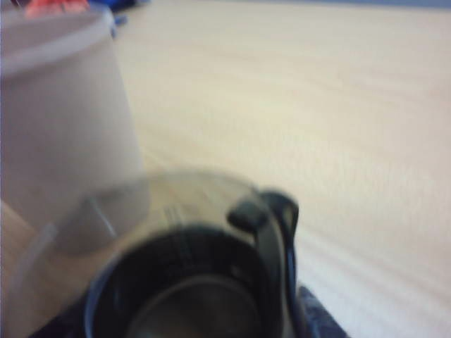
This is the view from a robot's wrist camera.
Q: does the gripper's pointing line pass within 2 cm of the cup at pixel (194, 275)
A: No.
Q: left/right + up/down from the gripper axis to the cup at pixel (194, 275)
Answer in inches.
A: 0.3 to the left, then 1.3 down
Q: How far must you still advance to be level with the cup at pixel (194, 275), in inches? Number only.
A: 1.3
